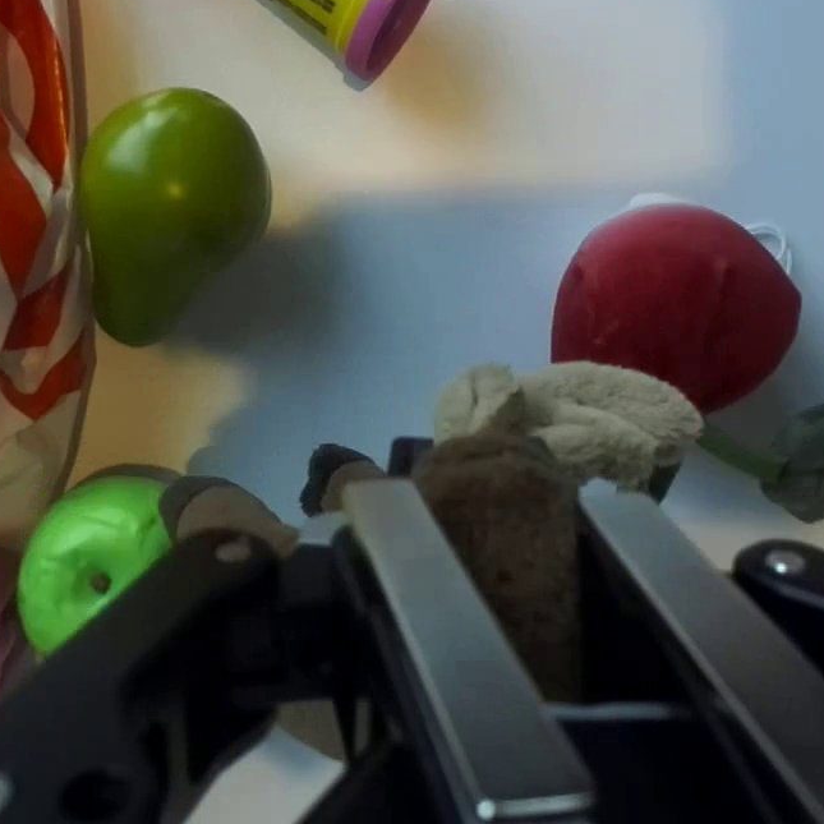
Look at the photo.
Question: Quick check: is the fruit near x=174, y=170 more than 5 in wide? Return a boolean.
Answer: false

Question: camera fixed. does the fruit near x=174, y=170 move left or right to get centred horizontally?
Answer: right

